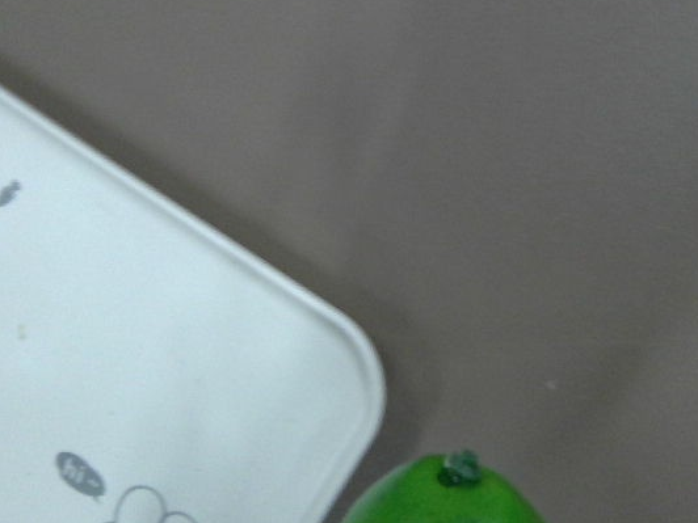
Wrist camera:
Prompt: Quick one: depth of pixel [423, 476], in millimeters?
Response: Close to 135 mm.

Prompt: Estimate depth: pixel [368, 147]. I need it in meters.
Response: Roughly 0.231 m.

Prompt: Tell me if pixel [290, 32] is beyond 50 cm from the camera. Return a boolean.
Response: false

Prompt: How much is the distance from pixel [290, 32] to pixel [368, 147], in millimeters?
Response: Looks like 55 mm.

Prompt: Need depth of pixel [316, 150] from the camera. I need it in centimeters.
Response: The depth is 23.7 cm.

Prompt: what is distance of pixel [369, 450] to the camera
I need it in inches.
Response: About 9.7 in.

